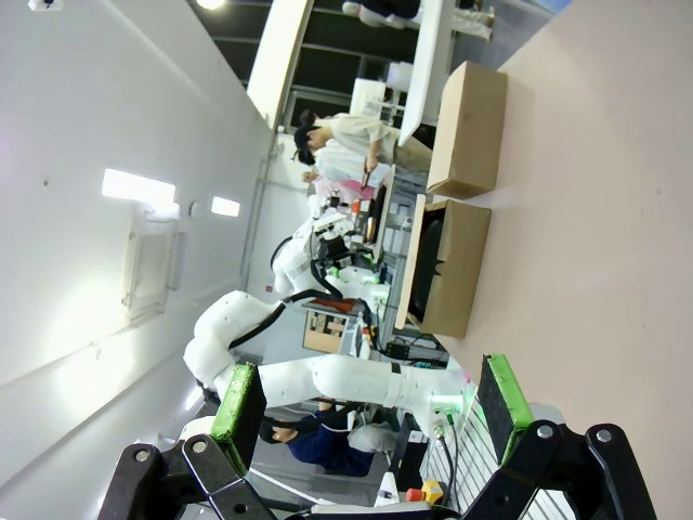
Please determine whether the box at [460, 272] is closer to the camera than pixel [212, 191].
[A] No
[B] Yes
[B] Yes
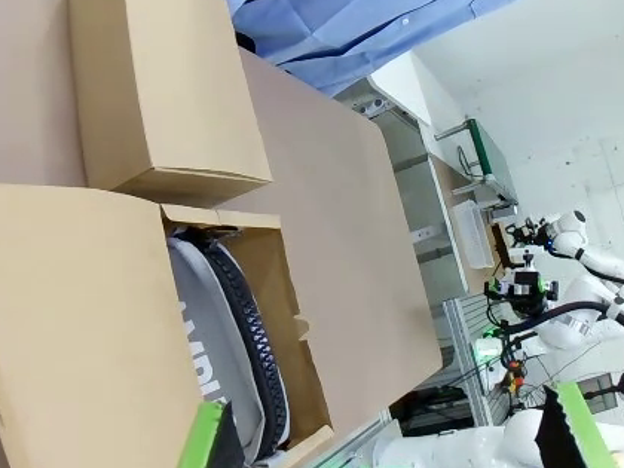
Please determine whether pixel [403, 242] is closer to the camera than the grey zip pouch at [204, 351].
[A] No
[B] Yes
[A] No
